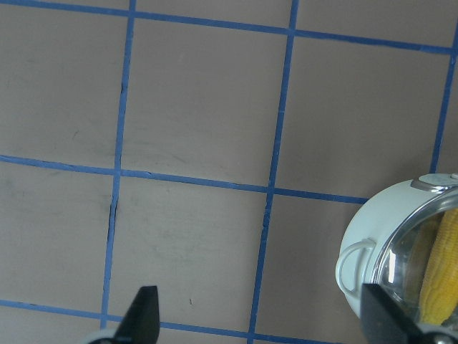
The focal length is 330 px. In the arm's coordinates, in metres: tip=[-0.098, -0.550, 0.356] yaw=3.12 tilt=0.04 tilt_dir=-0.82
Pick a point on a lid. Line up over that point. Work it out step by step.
Lid: at (416, 270)
Where the gripper would land: (246, 193)
Gap right in the image ≈ 0.248 m
Gap up in the image ≈ -0.112 m
Image right, in the arm's axes = (cos(yaw), sin(yaw)) = (cos(3.12), sin(3.12)) = (-1.000, 0.022)
Image up, in the arm's axes = (-sin(yaw), cos(yaw)) = (-0.022, -1.000)
Move = gap right × image right + gap up × image up = 0.248 × (-1.000, 0.022) + (-0.112) × (-0.022, -1.000) = (-0.246, 0.117) m
Goal = tip + move = (-0.098, -0.550) + (-0.246, 0.117) = (-0.344, -0.433) m
Length of the move = √((-0.246)² + 0.117²) = 0.272 m
Lined up to begin with (within 0.02 m)? 0.272 ≥ 0.02, so no
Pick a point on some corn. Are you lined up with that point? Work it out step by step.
Corn: at (439, 288)
Where the gripper would land: (246, 193)
Gap right in the image ≈ 0.251 m
Gap up in the image ≈ -0.115 m
Image right, in the arm's axes = (cos(yaw), sin(yaw)) = (cos(3.12), sin(3.12)) = (-1.000, 0.022)
Image up, in the arm's axes = (-sin(yaw), cos(yaw)) = (-0.022, -1.000)
Move = gap right × image right + gap up × image up = 0.251 × (-1.000, 0.022) + (-0.115) × (-0.022, -1.000) = (-0.248, 0.121) m
Goal = tip + move = (-0.098, -0.550) + (-0.248, 0.121) = (-0.346, -0.429) m
Length of the move = √((-0.248)² + 0.121²) = 0.276 m
Lined up (within 0.02 m)? 0.276 ≥ 0.02, so no
